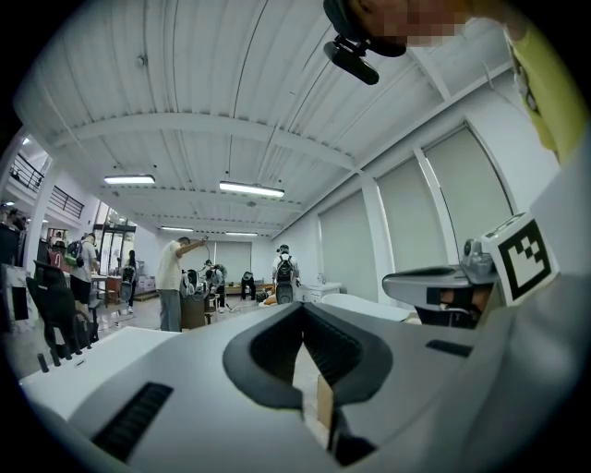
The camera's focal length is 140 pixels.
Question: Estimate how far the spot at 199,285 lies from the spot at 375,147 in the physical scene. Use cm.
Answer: 365.0

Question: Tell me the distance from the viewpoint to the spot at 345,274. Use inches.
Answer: 106.3

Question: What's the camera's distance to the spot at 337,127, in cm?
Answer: 158.0

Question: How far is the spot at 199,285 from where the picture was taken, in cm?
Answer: 207.0

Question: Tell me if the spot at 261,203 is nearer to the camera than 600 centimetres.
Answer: yes

